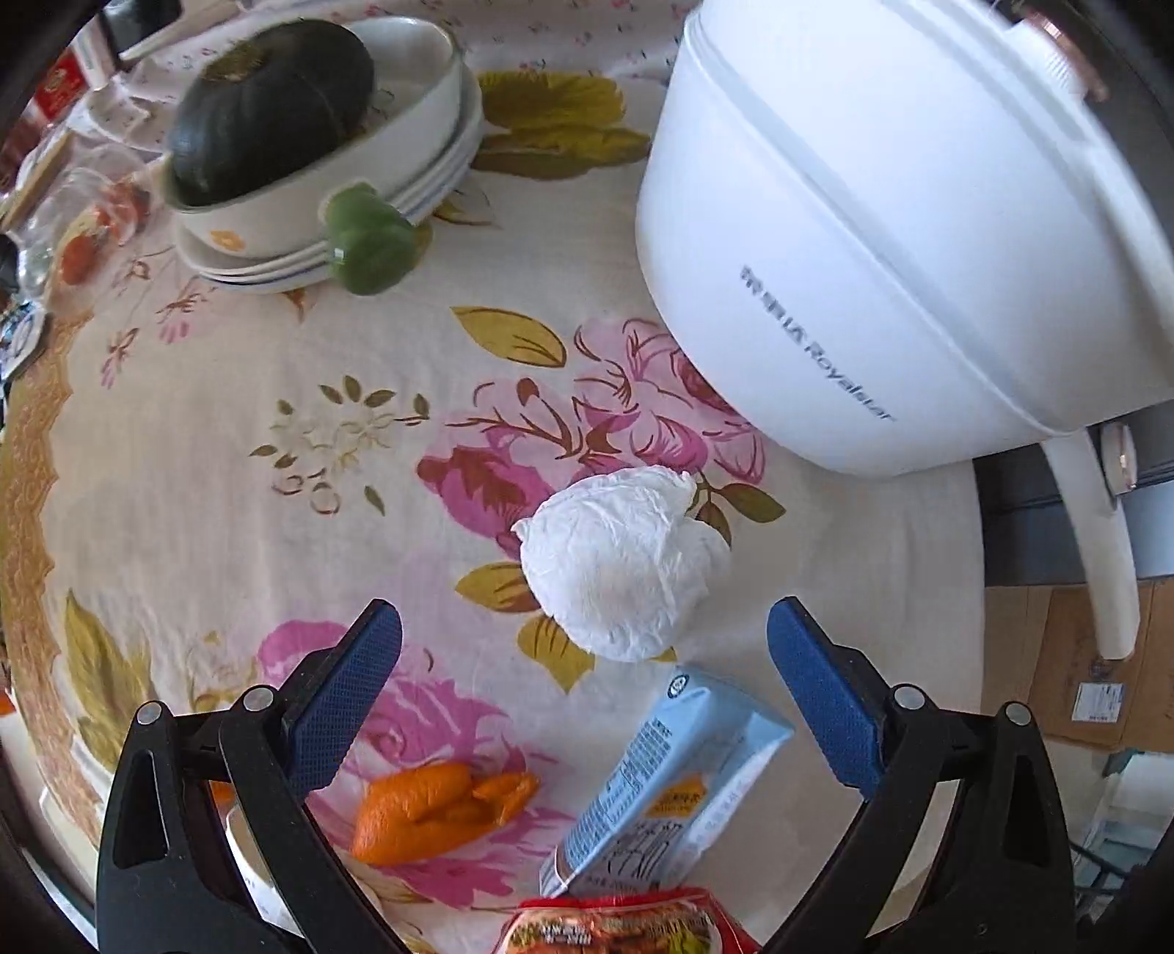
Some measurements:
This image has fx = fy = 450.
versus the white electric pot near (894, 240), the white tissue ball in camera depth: farther
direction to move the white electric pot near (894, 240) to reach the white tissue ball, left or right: left
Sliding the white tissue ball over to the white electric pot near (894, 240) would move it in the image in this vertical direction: up.
